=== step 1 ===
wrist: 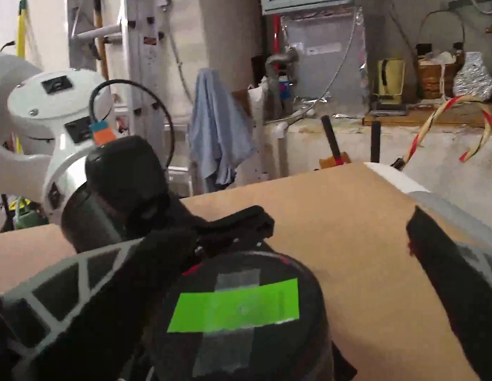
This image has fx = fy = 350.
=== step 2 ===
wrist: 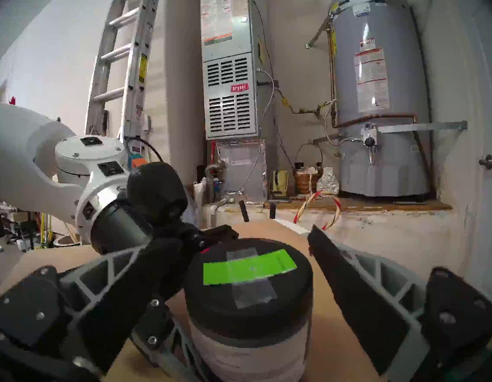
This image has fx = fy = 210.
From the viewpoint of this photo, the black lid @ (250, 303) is 0.1 metres away.
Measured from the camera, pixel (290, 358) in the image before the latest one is 0.1 metres away.
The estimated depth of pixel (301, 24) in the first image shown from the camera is 1.4 metres.
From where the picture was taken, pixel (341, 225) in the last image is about 1.2 metres away.
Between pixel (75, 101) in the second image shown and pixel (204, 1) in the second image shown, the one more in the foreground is pixel (204, 1) in the second image shown.
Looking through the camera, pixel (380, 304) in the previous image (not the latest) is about 0.2 metres away.
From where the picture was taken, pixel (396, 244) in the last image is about 1.1 metres away.
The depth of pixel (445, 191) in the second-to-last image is 1.1 metres.
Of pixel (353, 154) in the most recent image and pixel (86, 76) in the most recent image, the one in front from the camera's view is pixel (353, 154) in the most recent image.
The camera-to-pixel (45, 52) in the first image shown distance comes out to 2.0 metres.
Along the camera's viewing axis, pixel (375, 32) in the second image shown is 1.1 metres out.
